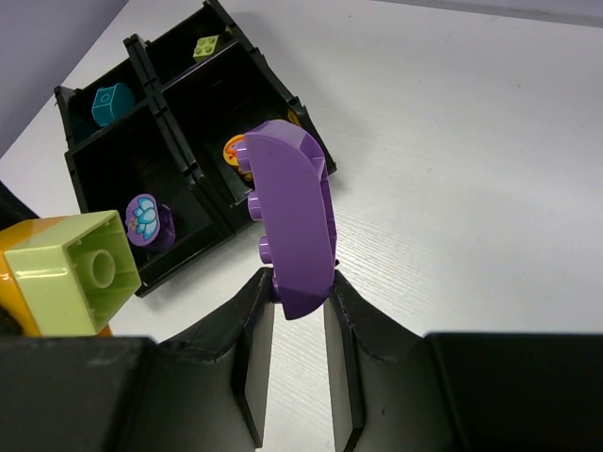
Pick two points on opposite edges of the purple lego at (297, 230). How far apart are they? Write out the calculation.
Physical size: about 6.3 cm
Opposite edges: (272, 120), (316, 308)
Size in the image = sqrt((316 - 272)^2 + (308 - 120)^2) = 193 px
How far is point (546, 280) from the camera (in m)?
0.300
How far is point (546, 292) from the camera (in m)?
0.297
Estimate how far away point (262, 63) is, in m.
0.378
